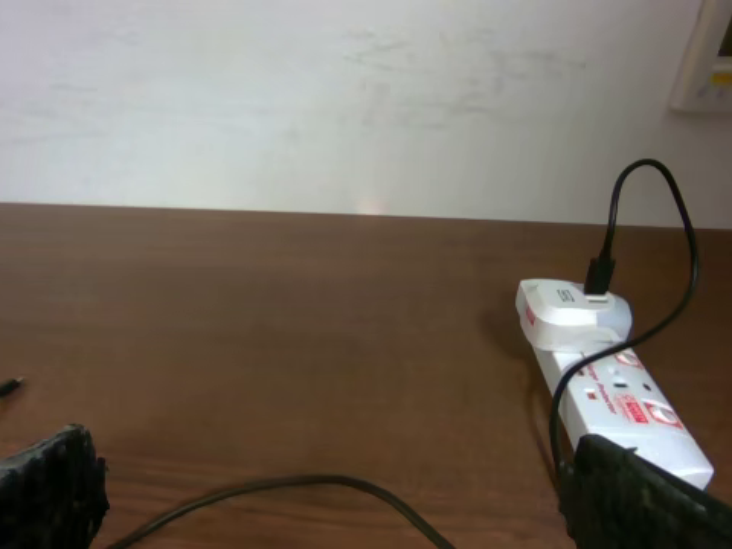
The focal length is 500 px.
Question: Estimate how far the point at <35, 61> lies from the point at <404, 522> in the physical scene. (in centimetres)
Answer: They're about 60.7 cm apart.

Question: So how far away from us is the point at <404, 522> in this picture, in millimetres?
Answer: The point at <404, 522> sits about 267 mm away.

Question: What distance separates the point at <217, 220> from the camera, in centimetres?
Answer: Estimated at 59.9 cm.

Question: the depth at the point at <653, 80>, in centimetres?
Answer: Around 54.8 cm.

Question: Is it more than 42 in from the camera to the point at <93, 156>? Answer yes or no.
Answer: No

